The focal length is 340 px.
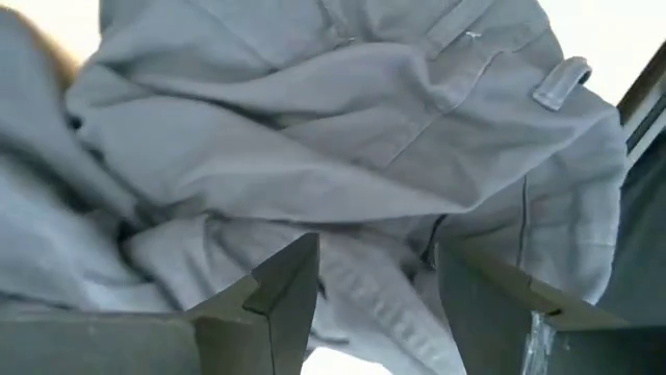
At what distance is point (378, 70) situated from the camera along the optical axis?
7.09 inches

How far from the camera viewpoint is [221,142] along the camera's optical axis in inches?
7.13

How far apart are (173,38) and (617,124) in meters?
0.235

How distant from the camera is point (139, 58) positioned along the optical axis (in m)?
0.179

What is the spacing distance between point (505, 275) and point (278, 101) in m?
0.140

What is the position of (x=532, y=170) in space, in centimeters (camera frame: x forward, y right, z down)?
(19.1, 11.2, -1.2)

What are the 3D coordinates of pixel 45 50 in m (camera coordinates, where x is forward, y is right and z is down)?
(0.201, -0.176, -0.085)

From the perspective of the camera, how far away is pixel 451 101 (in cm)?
18.4

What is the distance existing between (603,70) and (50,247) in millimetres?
341

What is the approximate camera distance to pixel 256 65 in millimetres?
177

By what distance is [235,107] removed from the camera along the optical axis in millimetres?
184

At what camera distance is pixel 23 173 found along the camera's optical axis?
0.607 feet

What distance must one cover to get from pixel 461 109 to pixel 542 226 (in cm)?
7.9

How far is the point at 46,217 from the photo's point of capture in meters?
0.184

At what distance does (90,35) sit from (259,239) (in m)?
0.168

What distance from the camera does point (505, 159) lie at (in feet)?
0.621

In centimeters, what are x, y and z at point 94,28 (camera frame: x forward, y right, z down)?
(20.7, -15.1, -10.1)

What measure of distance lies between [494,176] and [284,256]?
14.7 cm
